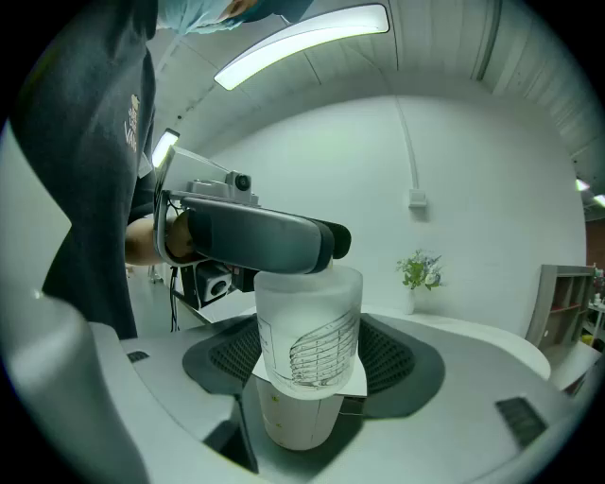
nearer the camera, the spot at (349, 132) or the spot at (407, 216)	spot at (407, 216)
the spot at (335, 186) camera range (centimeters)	84.3
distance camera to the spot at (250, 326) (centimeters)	8.7
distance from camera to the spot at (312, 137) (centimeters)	92.3
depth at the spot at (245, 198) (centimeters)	14.0
